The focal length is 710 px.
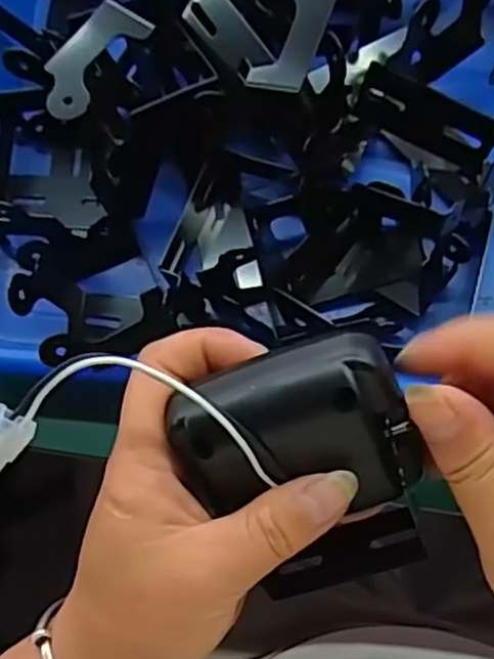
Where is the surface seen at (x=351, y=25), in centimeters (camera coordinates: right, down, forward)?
(4.8, -13.1, 35.3)

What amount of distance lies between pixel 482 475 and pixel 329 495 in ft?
0.149

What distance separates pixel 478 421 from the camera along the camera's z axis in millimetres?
195

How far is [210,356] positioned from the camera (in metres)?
0.230

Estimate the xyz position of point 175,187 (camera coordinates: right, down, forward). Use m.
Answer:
(-0.032, -0.060, 0.344)

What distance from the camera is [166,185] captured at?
0.342m

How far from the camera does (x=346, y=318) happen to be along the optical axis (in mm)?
313

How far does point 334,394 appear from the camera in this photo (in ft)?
0.662

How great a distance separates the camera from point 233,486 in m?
0.218

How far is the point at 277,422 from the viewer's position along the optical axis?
0.208 m

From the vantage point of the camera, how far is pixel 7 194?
361mm

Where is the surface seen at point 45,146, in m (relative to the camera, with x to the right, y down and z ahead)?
(-0.096, -0.082, 0.371)

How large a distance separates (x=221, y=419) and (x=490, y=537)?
8.6 centimetres

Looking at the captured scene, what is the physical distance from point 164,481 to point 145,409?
0.023 m

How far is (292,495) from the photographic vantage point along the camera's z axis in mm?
210
